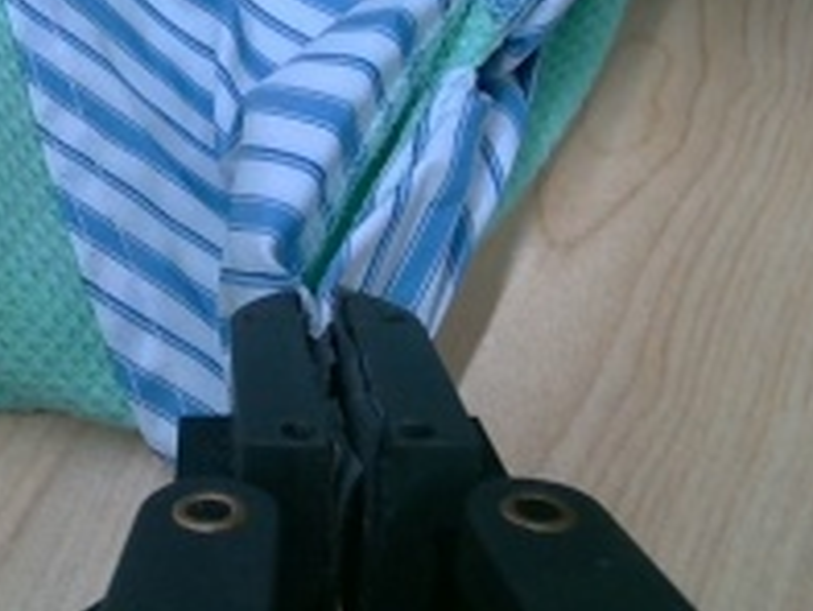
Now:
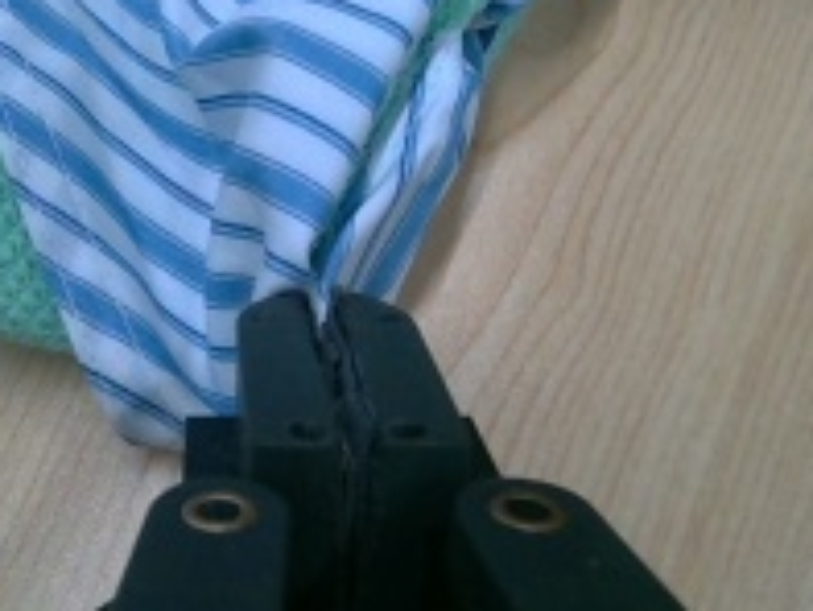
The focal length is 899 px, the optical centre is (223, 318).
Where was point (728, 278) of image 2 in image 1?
[808, 381]
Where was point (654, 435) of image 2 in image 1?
[738, 538]
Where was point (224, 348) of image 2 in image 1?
hidden
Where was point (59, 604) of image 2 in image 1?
out of view
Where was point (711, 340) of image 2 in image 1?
[793, 443]
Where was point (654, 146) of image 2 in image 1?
[731, 247]
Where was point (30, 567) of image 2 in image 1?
out of view
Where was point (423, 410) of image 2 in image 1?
on the gripper
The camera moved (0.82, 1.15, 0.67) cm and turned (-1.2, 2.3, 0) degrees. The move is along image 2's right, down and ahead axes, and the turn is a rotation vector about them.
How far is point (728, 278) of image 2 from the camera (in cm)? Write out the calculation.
Match in image 1: (808, 381)
Lens distortion: small
Without the rotation = (808, 381) rotated by (1.2, -2.3, 0) degrees = (757, 361)
Parallax in y = 361 - 278 = 83 px
Pixels from centre = 361 - 318 = 43 px
Depth = (focal length · move down - pixels from centre · move ahead) / parallax = (899 · 1.15 - 43 · 0.67) / 83 = (1033.85 - 28.81) / 83 = 1005.04 / 83 = 12.1 cm
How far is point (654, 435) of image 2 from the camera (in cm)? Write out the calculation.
Match in image 1: (738, 538)
Lens distortion: small
Without the rotation = (738, 538) rotated by (1.2, -2.3, 0) degrees = (689, 514)
Parallax in y = 514 - 435 = 79 px
Pixels from centre = 514 - 318 = 196 px
Depth = (focal length · move down - pixels from centre · move ahead) / parallax = (899 · 1.15 - 196 · 0.67) / 79 = (1033.85 - 131.32) / 79 = 902.53 / 79 = 11.4 cm
